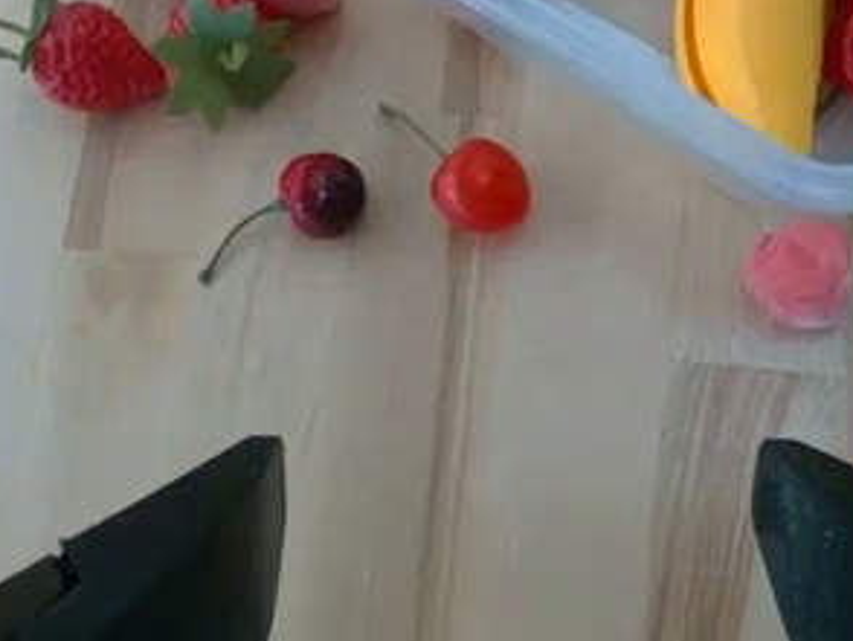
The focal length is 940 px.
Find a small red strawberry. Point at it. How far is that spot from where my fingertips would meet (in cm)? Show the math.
Where the fingertips would meet: pixel (524, 476), depth ~ 11.0 cm
Small red strawberry: pixel (97, 73), depth ~ 26.6 cm
Forward = object depth - fingertip depth = 26.6 - 11.0 = 15.6 cm
Right of the fingertips ~ -10.7 cm
Down from the fingertips ~ -8.7 cm
Distance = sqrt(forward**2 + right**2 + down**2) = sqrt(15.6**2 + (-10.7)**2 + (-8.7)**2) = 20.8 cm
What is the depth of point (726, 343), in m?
0.238
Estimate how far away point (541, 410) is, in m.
0.242
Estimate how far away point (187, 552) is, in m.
0.076
